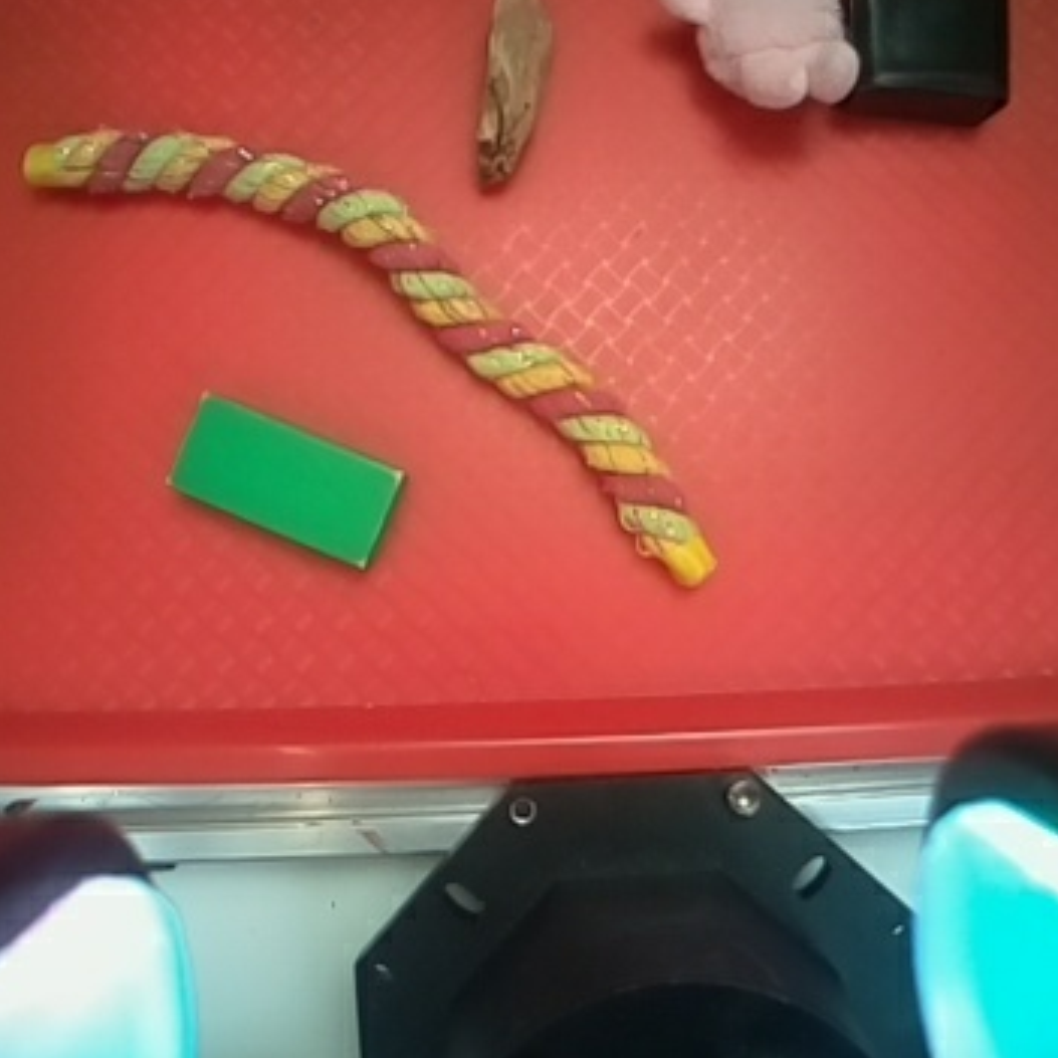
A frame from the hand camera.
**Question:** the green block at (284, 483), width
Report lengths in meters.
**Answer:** 0.030 meters

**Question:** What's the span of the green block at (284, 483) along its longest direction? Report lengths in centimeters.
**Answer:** 6.1 centimeters

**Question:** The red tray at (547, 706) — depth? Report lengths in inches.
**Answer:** 11.0 inches

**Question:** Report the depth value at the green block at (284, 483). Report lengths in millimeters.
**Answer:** 271 millimeters

